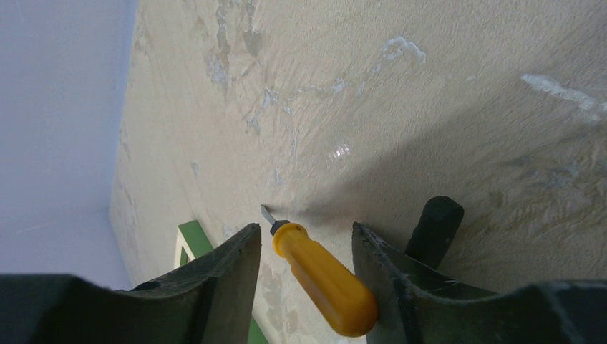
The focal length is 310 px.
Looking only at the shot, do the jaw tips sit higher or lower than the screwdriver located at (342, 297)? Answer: In the shot, the jaw tips appear higher than the screwdriver located at (342, 297).
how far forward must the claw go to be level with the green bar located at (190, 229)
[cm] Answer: 9.4 centimeters in the pointing direction.
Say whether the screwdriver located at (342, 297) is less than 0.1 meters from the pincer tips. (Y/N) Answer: Y
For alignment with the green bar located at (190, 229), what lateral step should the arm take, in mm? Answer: 118 millimeters left to line up with the green bar located at (190, 229).
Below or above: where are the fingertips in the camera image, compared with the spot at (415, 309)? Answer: The fingertips appear above the spot at (415, 309) in the camera image.
